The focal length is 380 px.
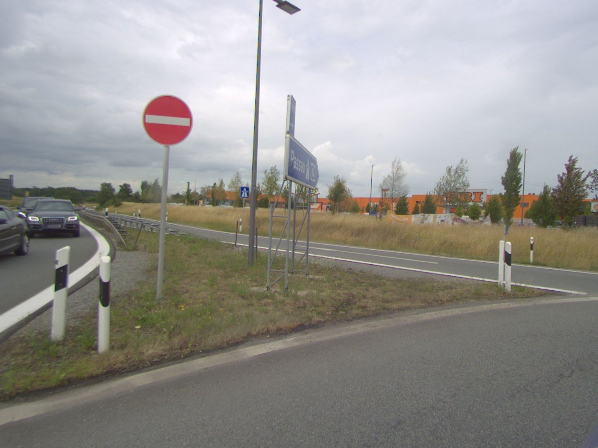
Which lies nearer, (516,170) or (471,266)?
(471,266)

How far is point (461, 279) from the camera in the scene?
9086mm

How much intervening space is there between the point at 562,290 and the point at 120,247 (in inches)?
511

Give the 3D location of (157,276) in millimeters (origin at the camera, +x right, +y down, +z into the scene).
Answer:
(-2847, 1027, 7874)

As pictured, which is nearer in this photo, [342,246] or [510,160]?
[342,246]

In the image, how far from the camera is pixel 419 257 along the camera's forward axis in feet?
44.2

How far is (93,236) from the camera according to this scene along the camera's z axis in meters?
17.4

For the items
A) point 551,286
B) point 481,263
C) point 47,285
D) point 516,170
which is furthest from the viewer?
point 516,170

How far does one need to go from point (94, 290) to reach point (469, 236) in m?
20.0

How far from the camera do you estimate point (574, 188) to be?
30856 millimetres

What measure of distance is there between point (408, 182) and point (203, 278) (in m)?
42.0

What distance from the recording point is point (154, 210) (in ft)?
238

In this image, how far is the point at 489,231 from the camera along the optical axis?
23.8 metres

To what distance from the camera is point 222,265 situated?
1000 centimetres

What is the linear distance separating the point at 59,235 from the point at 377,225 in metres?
18.0

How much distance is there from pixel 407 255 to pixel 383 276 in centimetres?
521

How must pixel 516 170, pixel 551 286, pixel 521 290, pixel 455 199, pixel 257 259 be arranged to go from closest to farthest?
1. pixel 521 290
2. pixel 551 286
3. pixel 257 259
4. pixel 516 170
5. pixel 455 199

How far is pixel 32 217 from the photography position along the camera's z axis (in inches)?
651

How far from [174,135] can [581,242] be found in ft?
62.8

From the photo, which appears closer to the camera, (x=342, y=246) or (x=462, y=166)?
(x=342, y=246)

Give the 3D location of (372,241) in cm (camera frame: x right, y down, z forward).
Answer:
(432, 97, 2224)

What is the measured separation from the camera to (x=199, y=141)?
19.9 ft

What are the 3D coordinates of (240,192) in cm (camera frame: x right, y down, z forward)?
(-437, -229, 2876)
